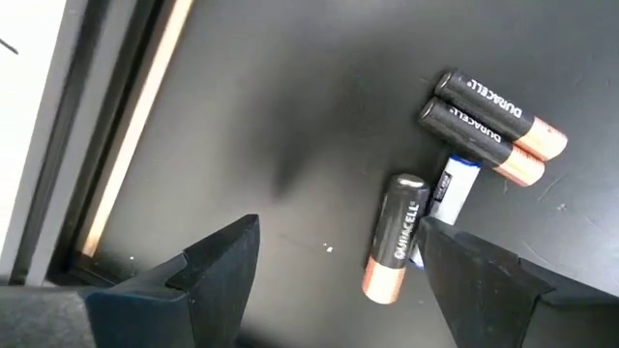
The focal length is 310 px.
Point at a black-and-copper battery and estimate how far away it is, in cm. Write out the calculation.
Position in the image: (407, 194)
Opposite edges: (375, 232), (411, 243)
Size in pixels = sqrt((411 - 375)^2 + (243 - 232)^2) = 38 px
Actual size ≈ 1.3 cm
Depth = focal length * actual size / size in pixels = 310 * 1.3 / 38 = 10.6 cm
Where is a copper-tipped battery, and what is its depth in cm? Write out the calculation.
Position in the image: (536, 136)
Opposite edges: (442, 78), (560, 152)
Size in pixels = sqrt((560 - 442)^2 + (152 - 78)^2) = 139 px
Actual size ≈ 4.3 cm
Depth = focal length * actual size / size in pixels = 310 * 4.3 / 139 = 9.6 cm
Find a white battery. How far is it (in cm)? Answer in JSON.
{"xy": [460, 170], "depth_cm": 10.3}
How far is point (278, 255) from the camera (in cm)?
13.1
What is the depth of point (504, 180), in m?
0.11
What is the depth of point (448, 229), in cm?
9.2
